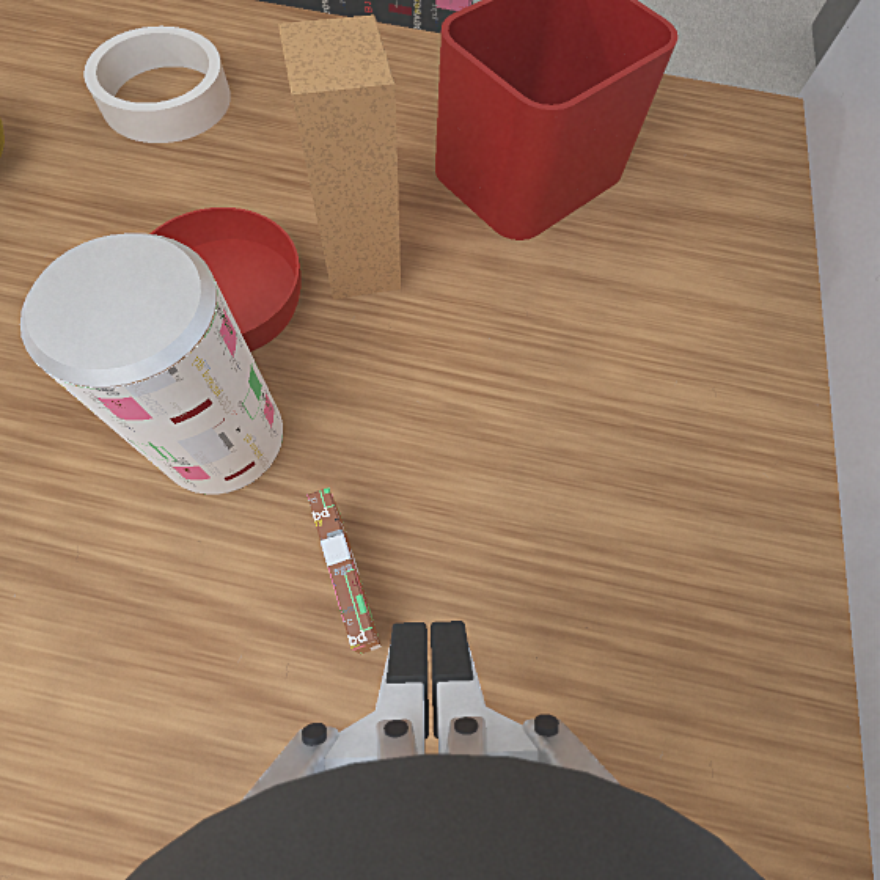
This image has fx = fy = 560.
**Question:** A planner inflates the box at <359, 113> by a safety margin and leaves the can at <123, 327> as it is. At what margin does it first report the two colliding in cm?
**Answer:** 7.6

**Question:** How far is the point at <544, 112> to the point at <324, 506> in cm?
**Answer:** 23.0

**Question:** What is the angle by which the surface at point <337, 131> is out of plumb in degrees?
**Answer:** 0

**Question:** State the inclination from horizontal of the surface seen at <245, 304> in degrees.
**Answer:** 0

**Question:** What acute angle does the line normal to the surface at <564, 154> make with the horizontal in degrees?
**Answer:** 0

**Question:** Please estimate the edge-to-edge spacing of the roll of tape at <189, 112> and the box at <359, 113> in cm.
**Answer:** 13.6

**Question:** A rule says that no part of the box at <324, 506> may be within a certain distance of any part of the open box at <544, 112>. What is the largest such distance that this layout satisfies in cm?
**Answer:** 21.5

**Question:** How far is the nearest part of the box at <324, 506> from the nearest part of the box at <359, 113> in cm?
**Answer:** 13.8

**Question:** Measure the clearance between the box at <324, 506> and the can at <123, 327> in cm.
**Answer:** 4.0

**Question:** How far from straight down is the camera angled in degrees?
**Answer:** 24

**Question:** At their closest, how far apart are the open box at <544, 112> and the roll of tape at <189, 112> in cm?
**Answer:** 16.1

